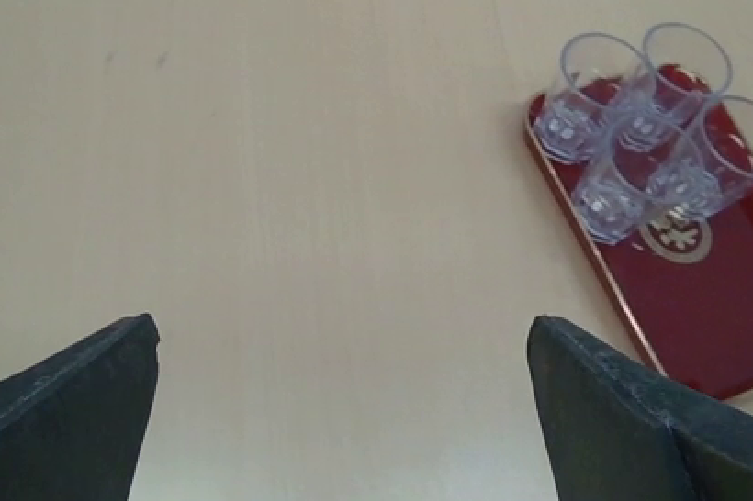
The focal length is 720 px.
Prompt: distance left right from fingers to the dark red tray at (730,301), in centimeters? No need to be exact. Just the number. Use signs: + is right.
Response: 24

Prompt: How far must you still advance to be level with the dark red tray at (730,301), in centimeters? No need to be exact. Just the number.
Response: 19

